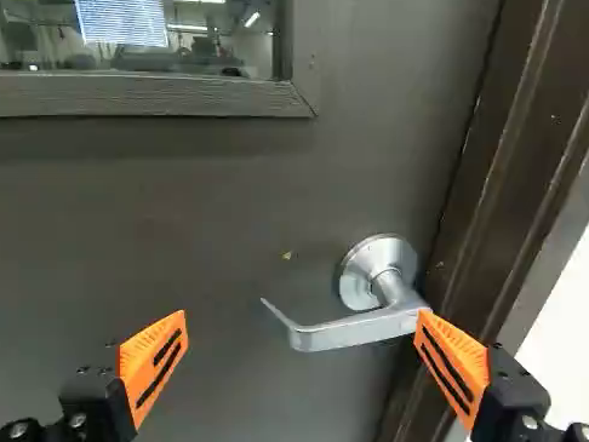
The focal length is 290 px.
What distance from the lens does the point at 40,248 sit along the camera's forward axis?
20.5cm

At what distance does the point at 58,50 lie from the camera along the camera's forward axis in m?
0.175

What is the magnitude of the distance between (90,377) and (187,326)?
0.155 m

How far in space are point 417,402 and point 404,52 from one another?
37.9 cm

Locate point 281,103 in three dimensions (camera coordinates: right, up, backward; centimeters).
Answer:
(-0.8, 7.5, -19.7)

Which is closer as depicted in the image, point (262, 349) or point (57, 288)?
point (57, 288)

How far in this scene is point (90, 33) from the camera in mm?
175

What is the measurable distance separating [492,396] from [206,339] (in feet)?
0.773

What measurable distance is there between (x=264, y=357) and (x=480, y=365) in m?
0.226

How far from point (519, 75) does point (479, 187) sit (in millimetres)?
80

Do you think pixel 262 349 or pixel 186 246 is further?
pixel 262 349

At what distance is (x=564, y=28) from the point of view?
182mm

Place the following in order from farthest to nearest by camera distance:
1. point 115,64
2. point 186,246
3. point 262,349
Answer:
point 262,349 > point 186,246 > point 115,64

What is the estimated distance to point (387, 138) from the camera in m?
0.237

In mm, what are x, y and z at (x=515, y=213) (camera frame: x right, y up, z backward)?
(169, 5, -218)

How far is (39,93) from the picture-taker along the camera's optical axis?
171 mm

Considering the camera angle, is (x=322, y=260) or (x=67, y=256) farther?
(x=322, y=260)

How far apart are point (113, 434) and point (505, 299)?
10.93 inches

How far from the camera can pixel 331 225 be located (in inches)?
9.99

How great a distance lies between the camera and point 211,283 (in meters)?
0.247

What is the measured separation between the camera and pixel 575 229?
0.201 meters

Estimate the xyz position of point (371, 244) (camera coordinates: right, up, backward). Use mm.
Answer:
(71, -22, -264)

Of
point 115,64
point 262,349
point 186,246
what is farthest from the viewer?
point 262,349
